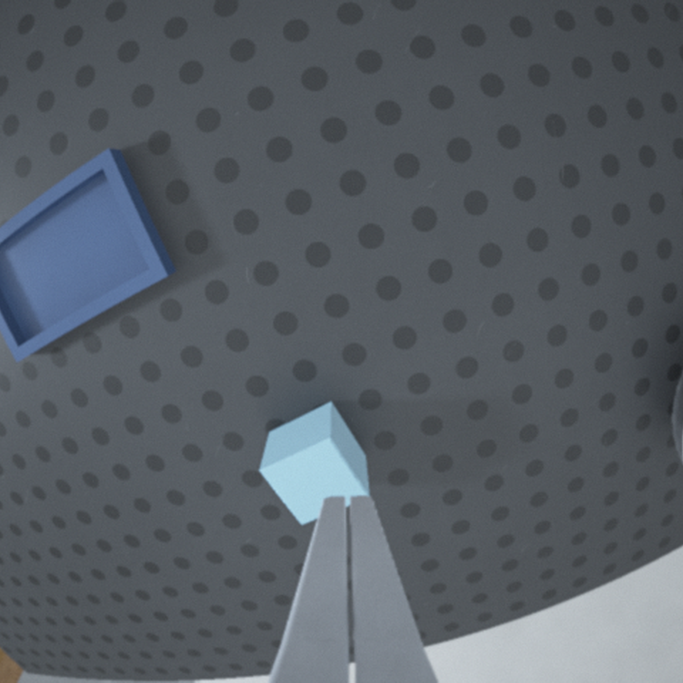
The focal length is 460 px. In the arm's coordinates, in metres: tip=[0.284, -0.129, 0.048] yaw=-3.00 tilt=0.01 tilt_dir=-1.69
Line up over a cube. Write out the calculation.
Cube: pixel (315, 463)
Spot straight below the gripper: (343, 364)
Offset right in the picture ≈ -0.013 m
Offset up in the picture ≈ -0.029 m
Picture right, in the arm's axes = (cos(yaw), sin(yaw)) = (cos(-3.00), sin(-3.00)) = (-0.990, -0.141)
Picture up, in the arm's axes = (-sin(yaw), cos(yaw)) = (0.141, -0.990)
Move = offset right · picture right + offset up · picture up = -0.013 · (-0.990, -0.141) + (-0.029) · (0.141, -0.990) = (0.009, 0.031) m
Goal = tip + move = (0.284, -0.129) + (0.009, 0.031) = (0.293, -0.098) m
Length of the move = √(0.009² + 0.031²) = 0.032 m
Lined up already (within 0.02 m)? 0.032 ≥ 0.02, so no
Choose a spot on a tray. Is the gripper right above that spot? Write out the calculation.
Tray: pixel (70, 255)
Spot straight below the gripper: (343, 364)
Offset right in the picture ≈ -0.128 m
Offset up in the picture ≈ 0.060 m
Picture right, in the arm's axes = (cos(yaw), sin(yaw)) = (cos(-3.00), sin(-3.00)) = (-0.990, -0.141)
Picture up, in the arm's axes = (-sin(yaw), cos(yaw)) = (0.141, -0.990)
Move = offset right · picture right + offset up · picture up = -0.128 · (-0.990, -0.141) + 0.060 · (0.141, -0.990) = (0.135, -0.041) m
Goal = tip + move = (0.284, -0.129) + (0.135, -0.041) = (0.419, -0.170) m
Length of the move = √(0.135² + (-0.041)²) = 0.141 m
Lined up (within 0.02 m)? 0.141 ≥ 0.02, so no
